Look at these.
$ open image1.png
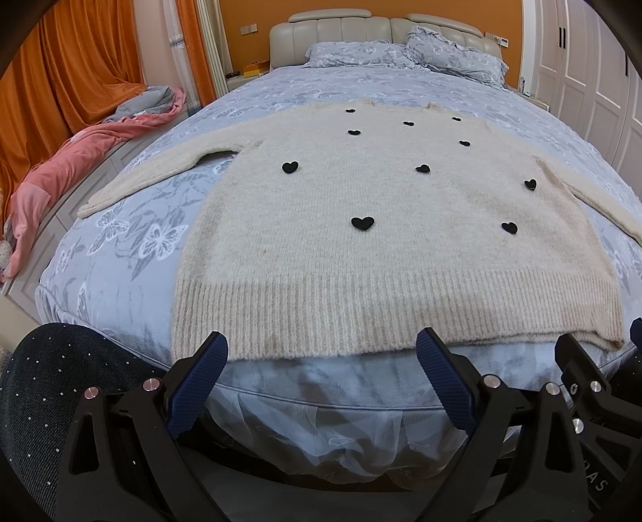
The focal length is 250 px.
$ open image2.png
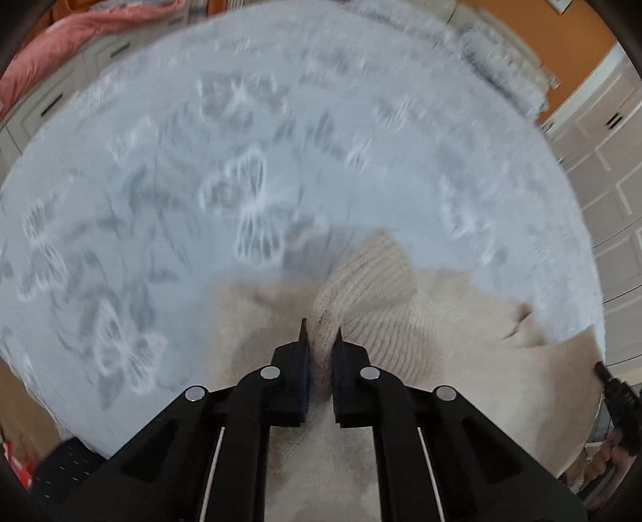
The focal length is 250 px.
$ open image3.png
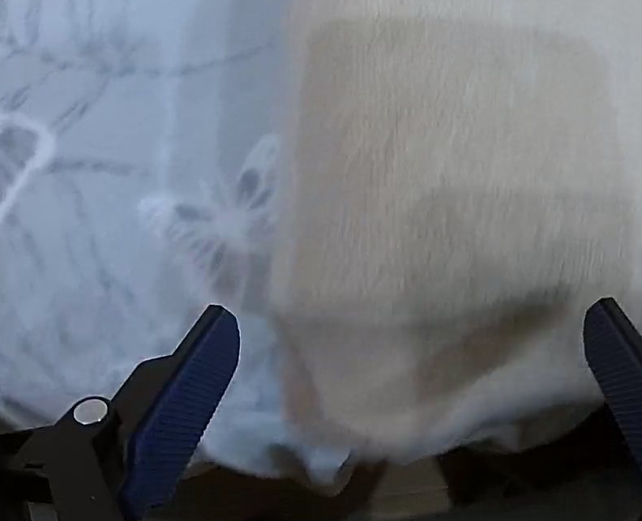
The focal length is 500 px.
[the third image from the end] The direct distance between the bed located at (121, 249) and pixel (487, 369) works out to 0.41 m.
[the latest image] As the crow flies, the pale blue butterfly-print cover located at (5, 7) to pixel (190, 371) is 0.24 m.
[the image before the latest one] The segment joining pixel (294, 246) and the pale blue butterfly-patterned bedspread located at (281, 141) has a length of 0.13 m.
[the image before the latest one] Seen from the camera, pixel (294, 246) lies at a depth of 0.20 m.
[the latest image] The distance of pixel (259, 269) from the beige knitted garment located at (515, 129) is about 0.11 m.
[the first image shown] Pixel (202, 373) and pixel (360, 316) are 0.11 m apart.
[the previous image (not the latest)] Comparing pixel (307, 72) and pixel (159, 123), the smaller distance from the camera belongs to pixel (159, 123).
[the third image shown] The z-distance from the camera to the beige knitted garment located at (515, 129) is 0.14 m.
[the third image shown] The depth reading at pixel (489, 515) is 0.22 m.
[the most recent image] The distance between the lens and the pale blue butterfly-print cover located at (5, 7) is 0.21 m.
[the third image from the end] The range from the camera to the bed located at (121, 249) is 0.25 m.
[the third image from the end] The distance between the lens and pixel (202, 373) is 0.08 m.
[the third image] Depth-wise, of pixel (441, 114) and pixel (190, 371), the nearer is pixel (190, 371).
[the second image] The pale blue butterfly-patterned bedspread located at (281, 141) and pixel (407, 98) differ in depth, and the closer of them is the pale blue butterfly-patterned bedspread located at (281, 141).
